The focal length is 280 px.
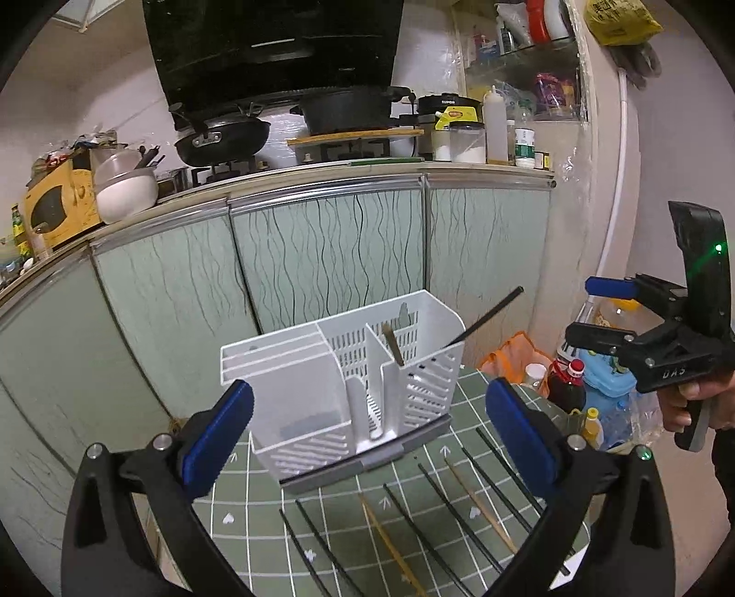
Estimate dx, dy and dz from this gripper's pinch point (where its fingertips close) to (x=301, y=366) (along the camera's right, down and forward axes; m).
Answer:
(-0.058, 0.018, 0.108)

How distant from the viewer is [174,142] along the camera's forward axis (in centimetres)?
82.9

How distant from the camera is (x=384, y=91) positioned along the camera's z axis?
0.67m

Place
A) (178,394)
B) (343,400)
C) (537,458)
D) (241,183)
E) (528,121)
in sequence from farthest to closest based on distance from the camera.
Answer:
(178,394)
(528,121)
(241,183)
(343,400)
(537,458)

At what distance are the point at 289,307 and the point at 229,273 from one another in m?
0.17

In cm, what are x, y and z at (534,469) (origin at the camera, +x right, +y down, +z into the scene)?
(4.9, 4.8, 6.2)

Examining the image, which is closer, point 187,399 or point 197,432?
point 197,432

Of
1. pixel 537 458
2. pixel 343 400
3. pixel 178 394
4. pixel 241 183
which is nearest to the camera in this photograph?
pixel 537 458

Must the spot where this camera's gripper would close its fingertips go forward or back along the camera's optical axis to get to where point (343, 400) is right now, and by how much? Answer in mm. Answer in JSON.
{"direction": "forward", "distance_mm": 124}

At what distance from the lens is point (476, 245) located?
0.70m

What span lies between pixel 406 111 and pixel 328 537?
1.35 meters

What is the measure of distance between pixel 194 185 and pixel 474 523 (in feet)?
3.57

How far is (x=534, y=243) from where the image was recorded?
29.47 inches

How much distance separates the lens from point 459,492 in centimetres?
27.6

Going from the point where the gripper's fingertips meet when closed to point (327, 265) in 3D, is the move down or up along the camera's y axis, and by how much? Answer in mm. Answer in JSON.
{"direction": "up", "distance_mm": 131}

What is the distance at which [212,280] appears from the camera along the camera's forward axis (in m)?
0.61

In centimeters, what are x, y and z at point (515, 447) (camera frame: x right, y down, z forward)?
(4.9, 4.7, 7.6)

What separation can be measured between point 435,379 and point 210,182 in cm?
87.4

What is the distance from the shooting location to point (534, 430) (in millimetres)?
69

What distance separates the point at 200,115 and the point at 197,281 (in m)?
0.76

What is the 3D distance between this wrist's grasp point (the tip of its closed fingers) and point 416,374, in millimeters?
154

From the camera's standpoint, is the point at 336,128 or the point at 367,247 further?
the point at 336,128

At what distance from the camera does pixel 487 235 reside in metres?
0.70

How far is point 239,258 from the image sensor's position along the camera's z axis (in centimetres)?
60.3

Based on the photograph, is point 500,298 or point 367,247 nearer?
point 367,247

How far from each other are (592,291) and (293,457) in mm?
349

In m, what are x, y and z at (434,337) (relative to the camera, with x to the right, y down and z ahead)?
(0.080, 0.038, 0.334)
